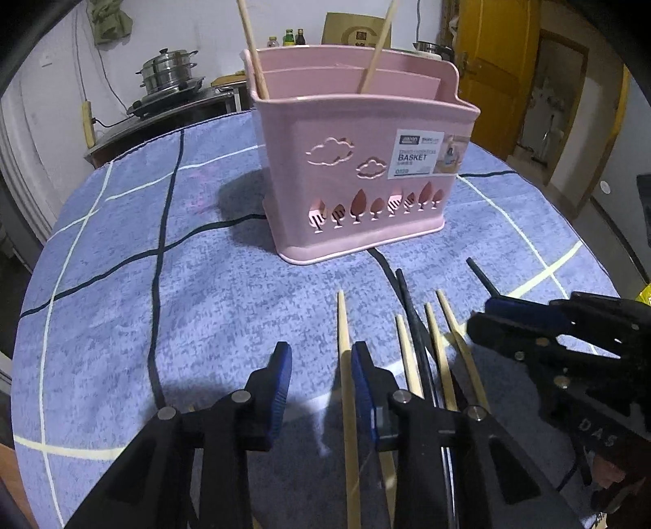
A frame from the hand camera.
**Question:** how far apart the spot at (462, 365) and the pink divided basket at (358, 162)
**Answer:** 13.3cm

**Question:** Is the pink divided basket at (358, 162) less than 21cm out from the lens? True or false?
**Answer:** true

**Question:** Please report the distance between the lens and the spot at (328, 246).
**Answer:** 17.1cm

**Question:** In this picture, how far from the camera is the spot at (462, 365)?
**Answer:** 12.8cm

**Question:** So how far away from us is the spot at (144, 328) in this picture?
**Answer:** 13.7cm

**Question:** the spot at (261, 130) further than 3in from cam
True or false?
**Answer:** true

